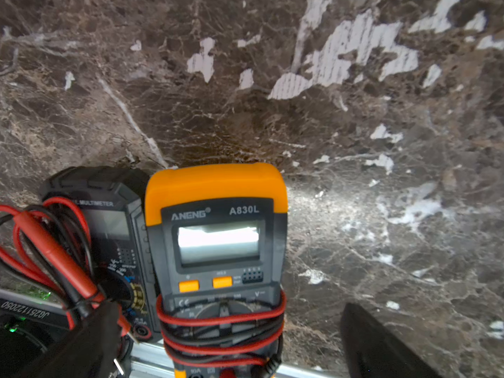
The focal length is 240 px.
- the black multimeter at (105,190) forward separation from fingertips along the approach axis: 4.8 cm
- the black multimeter at (105,190) left or right of hand: Left
